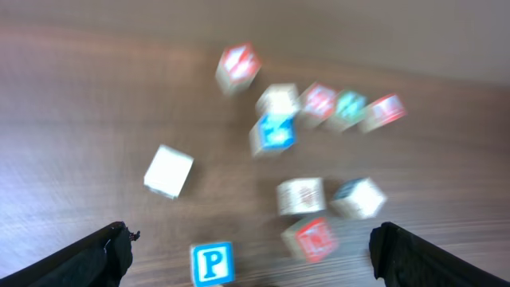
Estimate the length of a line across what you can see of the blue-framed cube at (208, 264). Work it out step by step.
Real span ≈ 3.3 cm
Endpoints: (191, 266), (233, 262)
Span in the image = √((233 - 191)² + (266 - 262)²) = 42 px
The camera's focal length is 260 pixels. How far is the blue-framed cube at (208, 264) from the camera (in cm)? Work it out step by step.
Depth = focal length · real span / span in the image = 260 · 3.3 / 42 = 20.4 cm
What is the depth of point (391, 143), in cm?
34.6
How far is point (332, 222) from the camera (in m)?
0.28
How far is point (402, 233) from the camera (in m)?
0.08
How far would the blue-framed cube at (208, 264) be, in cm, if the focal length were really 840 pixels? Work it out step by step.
Depth = focal length · real span / span in the image = 840 · 3.3 / 42 = 66.0 cm
